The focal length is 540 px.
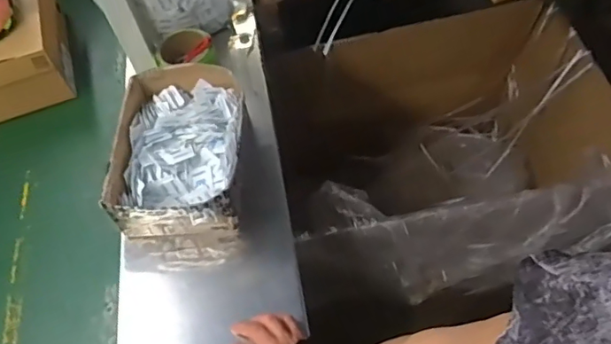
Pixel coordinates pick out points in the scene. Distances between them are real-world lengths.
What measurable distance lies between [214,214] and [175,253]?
120mm

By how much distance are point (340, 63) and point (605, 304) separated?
108.2cm

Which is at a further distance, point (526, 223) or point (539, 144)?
point (539, 144)

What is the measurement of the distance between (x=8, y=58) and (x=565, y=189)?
894 mm

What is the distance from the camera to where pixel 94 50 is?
102.3 centimetres

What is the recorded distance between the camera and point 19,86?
0.865 metres

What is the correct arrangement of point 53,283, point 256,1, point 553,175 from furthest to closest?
point 553,175, point 256,1, point 53,283

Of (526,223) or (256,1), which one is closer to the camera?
(526,223)

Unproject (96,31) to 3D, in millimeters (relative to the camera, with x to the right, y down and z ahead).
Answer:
(-413, -277, 1061)

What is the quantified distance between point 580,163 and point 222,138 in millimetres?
724

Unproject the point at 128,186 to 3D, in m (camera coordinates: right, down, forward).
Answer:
(-0.235, 0.019, 0.716)

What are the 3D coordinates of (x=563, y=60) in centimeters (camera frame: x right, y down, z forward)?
(52.4, -22.6, 109.3)

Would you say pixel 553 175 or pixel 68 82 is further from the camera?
pixel 553 175

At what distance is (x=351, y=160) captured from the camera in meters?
1.298

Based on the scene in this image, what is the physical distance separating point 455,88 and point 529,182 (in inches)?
12.47

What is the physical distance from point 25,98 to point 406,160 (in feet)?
2.727

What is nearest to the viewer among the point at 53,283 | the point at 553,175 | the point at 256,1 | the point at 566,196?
the point at 53,283

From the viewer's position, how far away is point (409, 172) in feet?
4.233

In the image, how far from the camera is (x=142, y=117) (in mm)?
773

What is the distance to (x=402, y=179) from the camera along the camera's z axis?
1.288 meters

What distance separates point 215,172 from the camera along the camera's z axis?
73.4 centimetres

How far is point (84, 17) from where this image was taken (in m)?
1.081

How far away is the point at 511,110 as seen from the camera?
1393 millimetres
